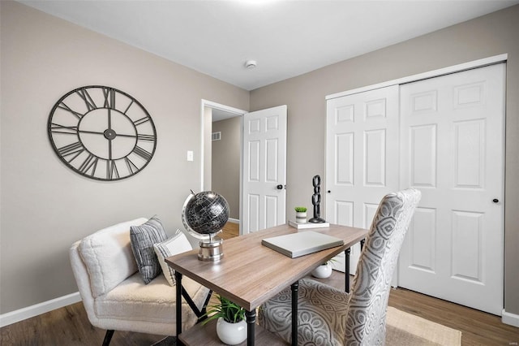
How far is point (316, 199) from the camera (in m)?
1.74
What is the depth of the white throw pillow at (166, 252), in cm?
148.6
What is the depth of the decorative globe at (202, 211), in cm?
107.0
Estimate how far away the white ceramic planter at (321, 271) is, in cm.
163.6
